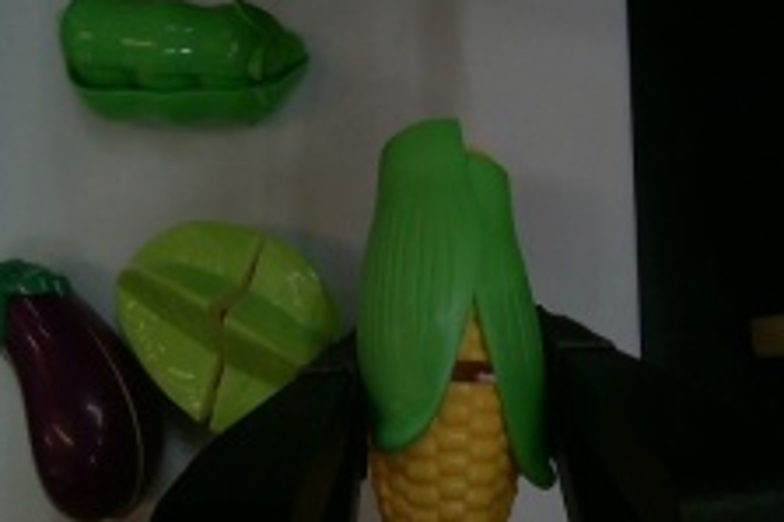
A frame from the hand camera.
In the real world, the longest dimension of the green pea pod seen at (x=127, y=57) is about 0.07 meters.
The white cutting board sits 0.20 meters from the camera.
